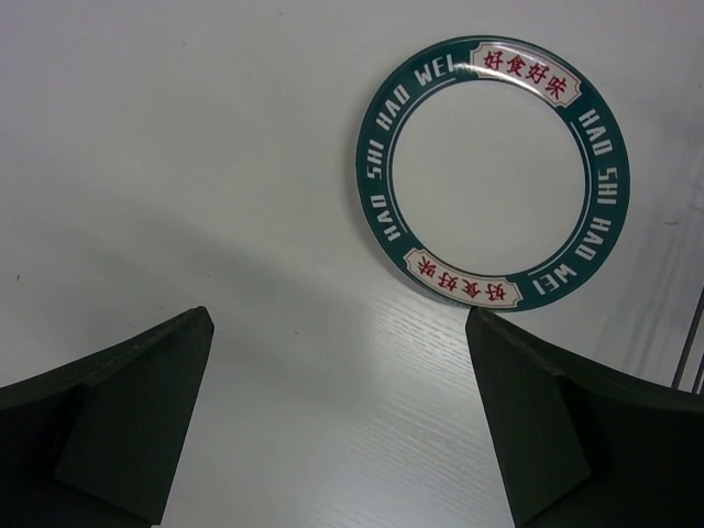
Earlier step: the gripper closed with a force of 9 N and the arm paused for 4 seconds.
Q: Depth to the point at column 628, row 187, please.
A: ~27.8 cm.
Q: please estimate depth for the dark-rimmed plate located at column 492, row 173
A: ~28.5 cm.
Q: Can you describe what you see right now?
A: I see a round white plate with a dark green rim bearing white letters and red Chinese characters, lying on a white surface, with my two dark gripper fingers at the bottom of the view.
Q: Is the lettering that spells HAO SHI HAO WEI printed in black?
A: No, it's white.
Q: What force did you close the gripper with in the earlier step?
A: I closed the gripper with a force of 9 N.
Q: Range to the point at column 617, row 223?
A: ~27.6 cm.
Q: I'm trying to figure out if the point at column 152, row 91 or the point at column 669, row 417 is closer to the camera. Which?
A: The point at column 669, row 417.
